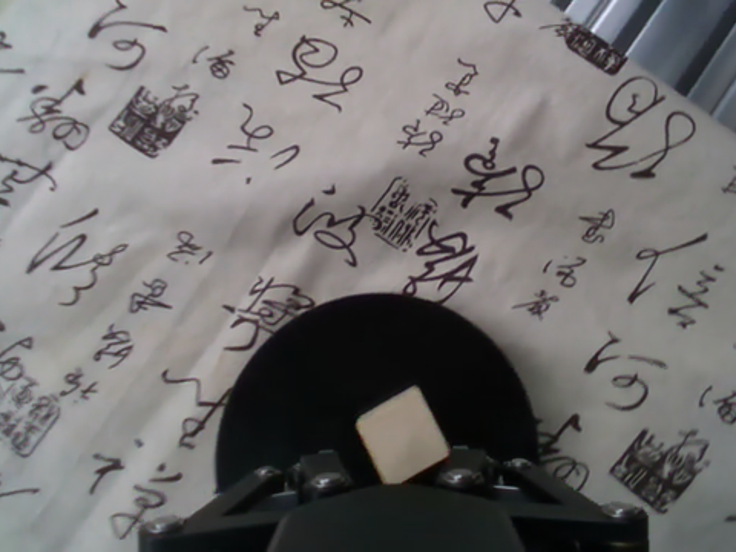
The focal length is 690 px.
- Point to a cube.
- (402, 434)
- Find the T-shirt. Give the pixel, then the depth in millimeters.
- I can't tell, because I don't see any T-shirt.
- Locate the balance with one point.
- I can't tell, because I don't see any balance.
